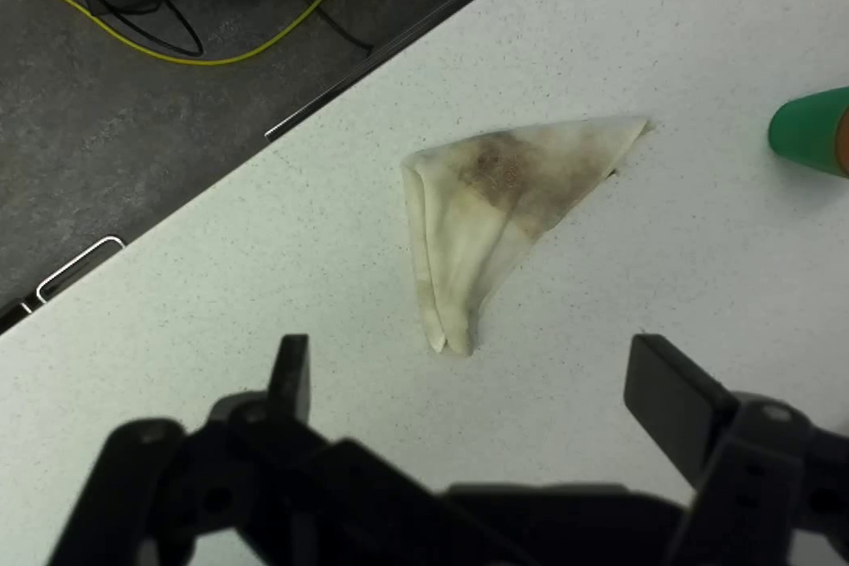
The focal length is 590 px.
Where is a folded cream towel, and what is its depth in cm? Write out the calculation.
Location: (496, 205)
Opposite edges: (431, 147), (542, 235)
Size in the image = sqrt((542 - 431)^2 + (235 - 147)^2) = 142 px
Real size: about 13.0 cm
Depth = focal length * real size / size in the image = 590 * 13.0 / 142 = 54.0 cm
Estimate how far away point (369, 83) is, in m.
0.485
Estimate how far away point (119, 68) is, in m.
1.324
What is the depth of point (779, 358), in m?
0.603
